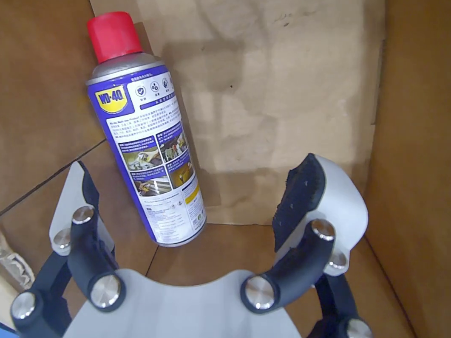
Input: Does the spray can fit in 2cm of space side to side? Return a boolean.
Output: False
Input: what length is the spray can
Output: Probably 19.2cm.
